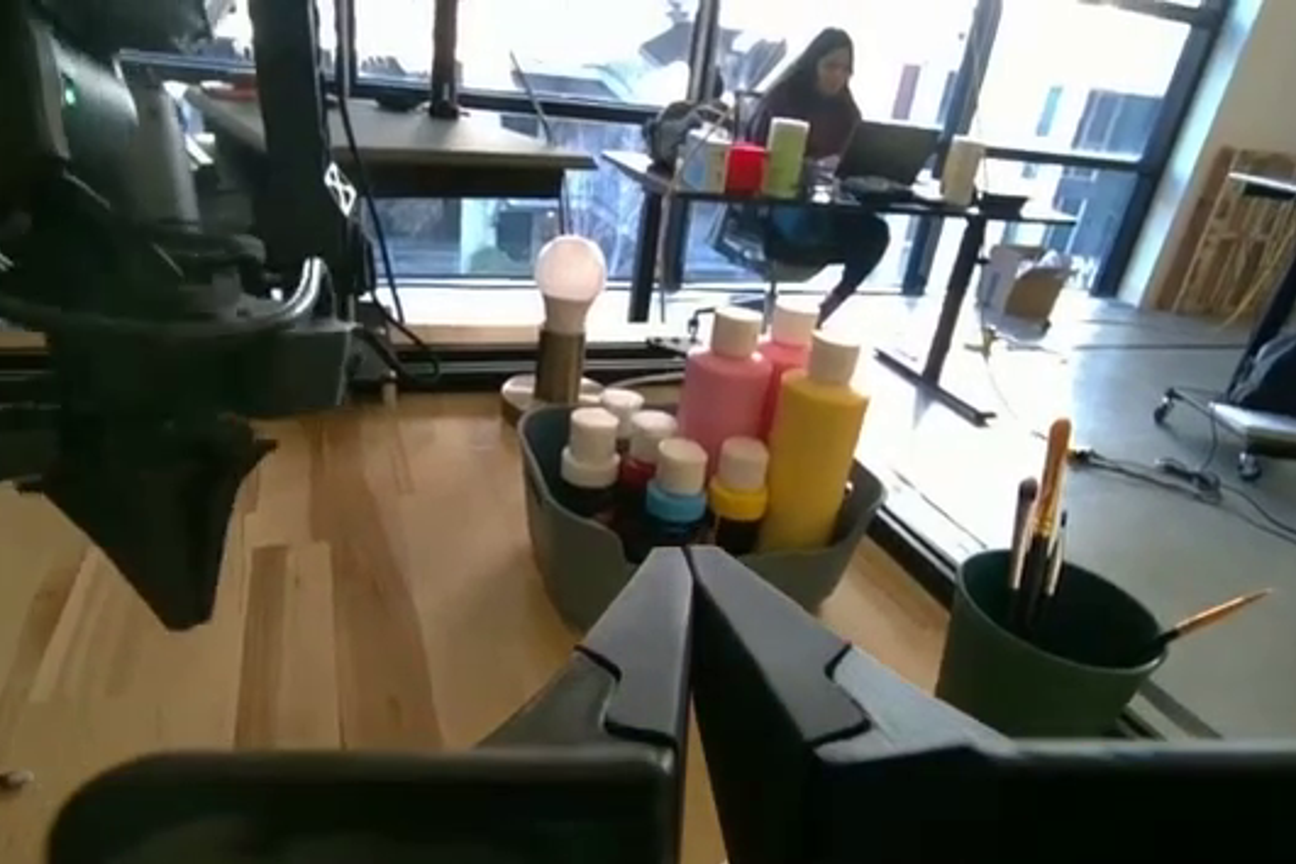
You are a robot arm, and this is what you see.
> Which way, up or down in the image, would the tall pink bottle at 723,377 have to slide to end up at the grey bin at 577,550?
down
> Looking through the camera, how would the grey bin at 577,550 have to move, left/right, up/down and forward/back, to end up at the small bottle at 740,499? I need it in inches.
right: 3.5, up: 0.9, forward: 1.3
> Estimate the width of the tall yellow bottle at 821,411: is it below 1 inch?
No
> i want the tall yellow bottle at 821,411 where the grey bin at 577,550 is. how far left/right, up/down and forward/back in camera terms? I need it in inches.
left: 5.1, down: 2.8, back: 0.7
